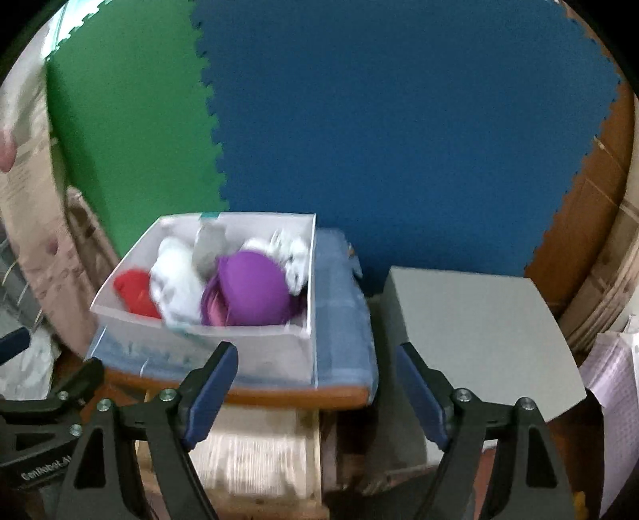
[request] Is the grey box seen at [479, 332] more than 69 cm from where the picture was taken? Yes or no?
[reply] no
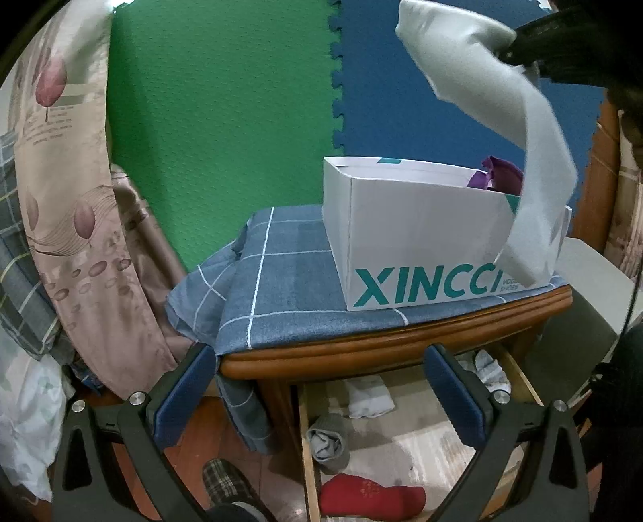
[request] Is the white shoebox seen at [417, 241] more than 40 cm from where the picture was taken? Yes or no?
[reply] no
